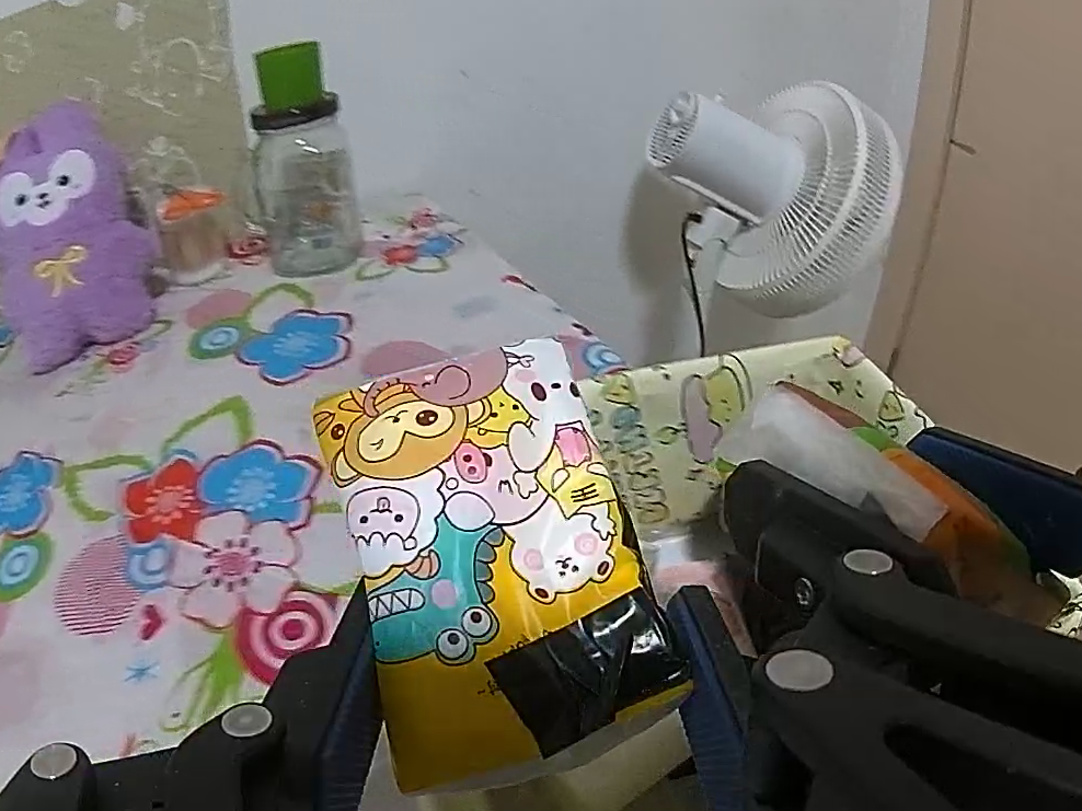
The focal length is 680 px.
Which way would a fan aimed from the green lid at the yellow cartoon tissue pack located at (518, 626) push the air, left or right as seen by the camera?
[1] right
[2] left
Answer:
1
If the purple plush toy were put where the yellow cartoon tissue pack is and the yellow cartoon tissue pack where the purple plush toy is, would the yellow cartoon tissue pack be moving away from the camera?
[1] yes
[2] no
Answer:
1
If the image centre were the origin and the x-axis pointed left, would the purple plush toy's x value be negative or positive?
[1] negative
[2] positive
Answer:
2
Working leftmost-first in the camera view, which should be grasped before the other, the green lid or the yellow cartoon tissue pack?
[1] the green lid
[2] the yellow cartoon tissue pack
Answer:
1
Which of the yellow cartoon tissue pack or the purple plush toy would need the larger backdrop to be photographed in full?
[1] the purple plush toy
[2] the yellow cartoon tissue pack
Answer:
1
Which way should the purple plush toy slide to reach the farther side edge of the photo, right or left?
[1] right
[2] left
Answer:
1
